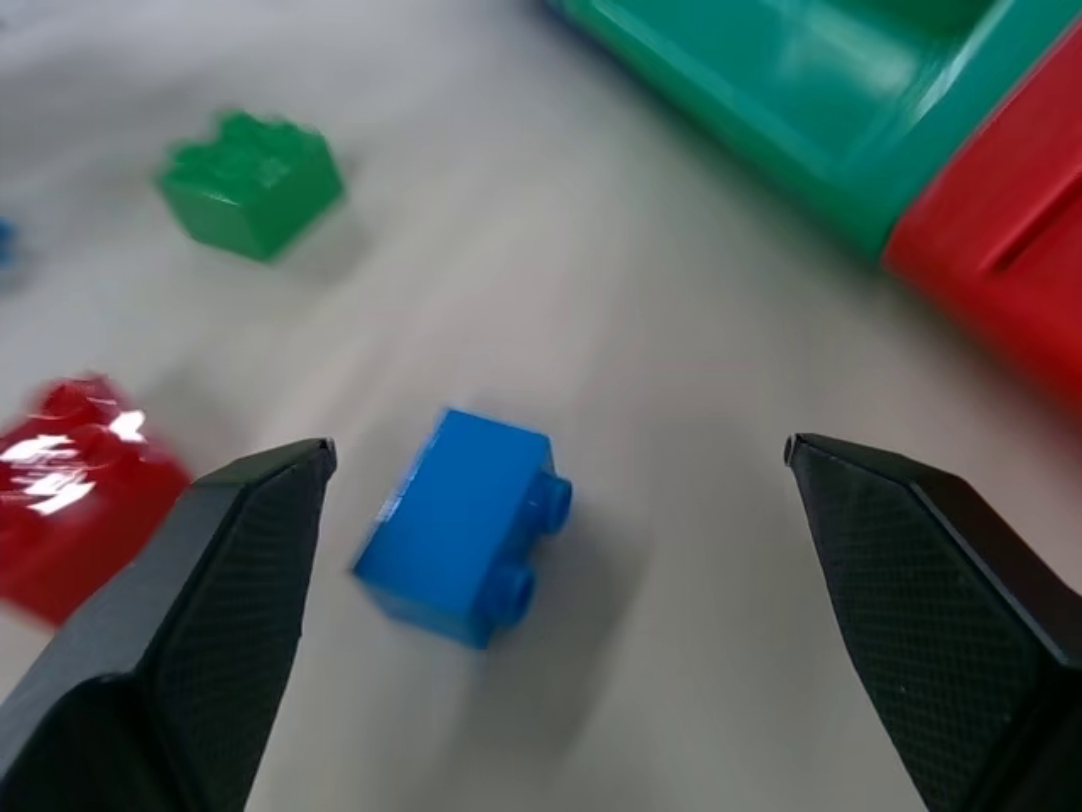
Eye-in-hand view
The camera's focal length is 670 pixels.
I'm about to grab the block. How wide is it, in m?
0.025
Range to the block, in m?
0.101
